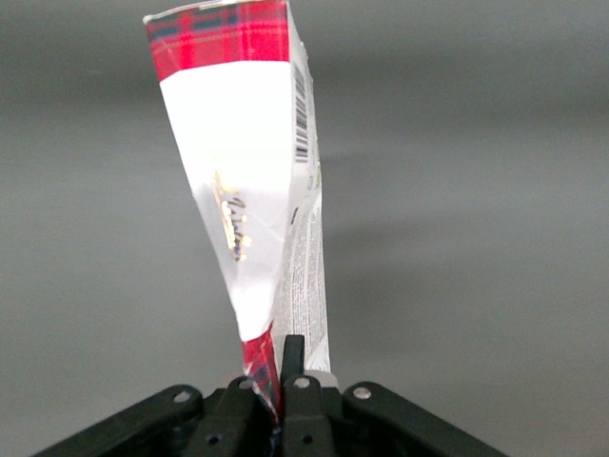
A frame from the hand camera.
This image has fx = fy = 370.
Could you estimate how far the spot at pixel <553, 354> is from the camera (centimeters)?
49.1

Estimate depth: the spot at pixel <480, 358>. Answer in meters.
0.484

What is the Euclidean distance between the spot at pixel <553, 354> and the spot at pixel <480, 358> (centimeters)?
10.2

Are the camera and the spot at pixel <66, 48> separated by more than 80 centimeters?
no

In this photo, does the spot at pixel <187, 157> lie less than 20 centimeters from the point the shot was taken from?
yes

